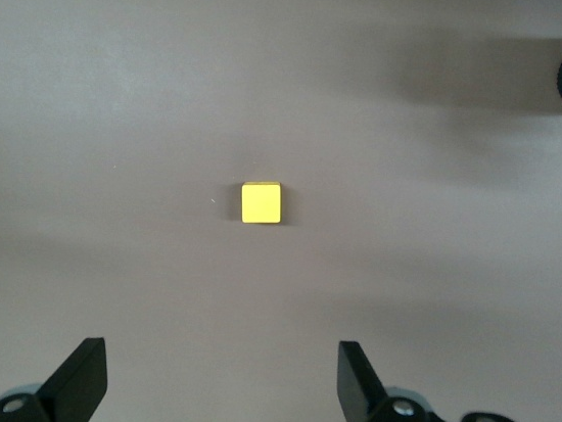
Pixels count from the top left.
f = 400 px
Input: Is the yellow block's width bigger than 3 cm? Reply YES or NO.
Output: YES
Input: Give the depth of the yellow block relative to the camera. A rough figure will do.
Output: approx. 51 cm
